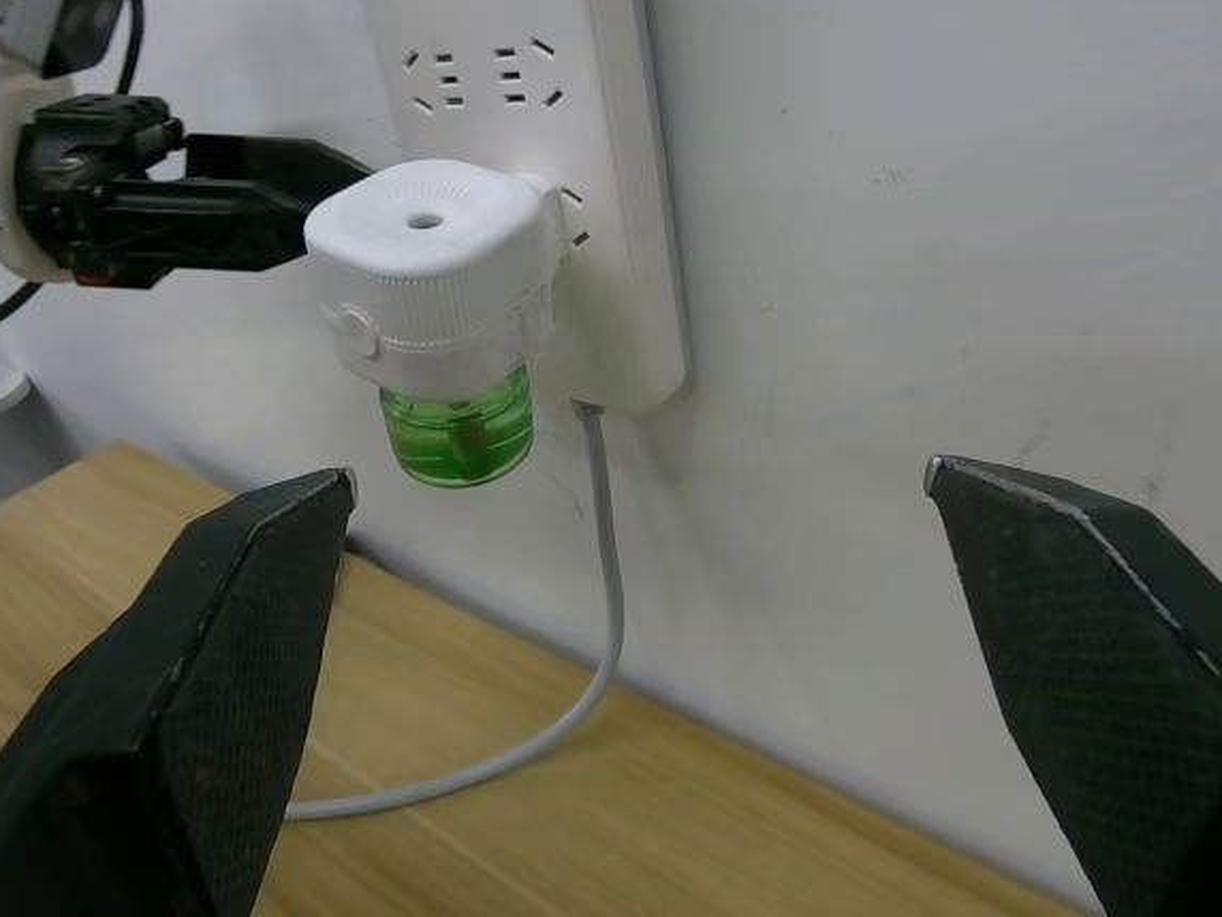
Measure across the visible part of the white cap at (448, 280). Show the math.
Real span ≈ 6.5 cm
Opposite edges: (414, 163), (481, 393)
Apparent span = √((481 - 414)² + (393 - 163)²) = 240 px
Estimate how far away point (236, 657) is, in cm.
6.9
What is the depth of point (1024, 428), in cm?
22.9
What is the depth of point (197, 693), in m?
0.06
